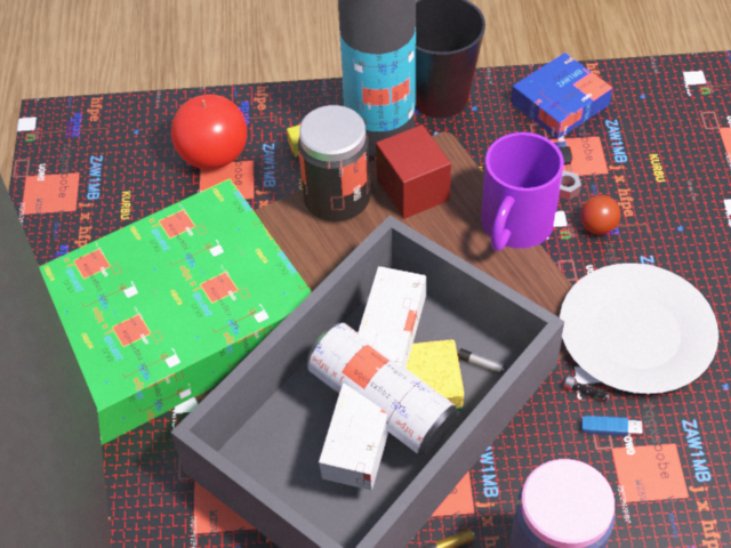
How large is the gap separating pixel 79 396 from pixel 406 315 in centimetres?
31.5

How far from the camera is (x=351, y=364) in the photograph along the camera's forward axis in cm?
104.7

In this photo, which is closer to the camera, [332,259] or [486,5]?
[332,259]

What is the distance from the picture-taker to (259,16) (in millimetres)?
2503

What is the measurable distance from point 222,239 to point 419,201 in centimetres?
21.0

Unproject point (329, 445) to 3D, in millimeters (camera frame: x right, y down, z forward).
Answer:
(-31, 146, 1020)

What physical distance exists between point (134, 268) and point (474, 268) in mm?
325

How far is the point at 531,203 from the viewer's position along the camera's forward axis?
3.820ft

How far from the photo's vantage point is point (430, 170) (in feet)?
3.96

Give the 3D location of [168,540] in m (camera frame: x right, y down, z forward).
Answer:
(-0.171, 0.232, 1.044)

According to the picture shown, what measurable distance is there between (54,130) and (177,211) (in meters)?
0.24

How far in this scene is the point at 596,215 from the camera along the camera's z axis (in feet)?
3.94

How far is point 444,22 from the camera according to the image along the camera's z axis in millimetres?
1311

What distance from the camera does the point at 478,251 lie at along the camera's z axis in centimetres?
122.0

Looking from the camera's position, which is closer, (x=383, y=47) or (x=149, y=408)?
(x=149, y=408)

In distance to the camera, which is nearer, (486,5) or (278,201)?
(278,201)

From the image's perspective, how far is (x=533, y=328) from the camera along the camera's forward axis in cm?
109.8
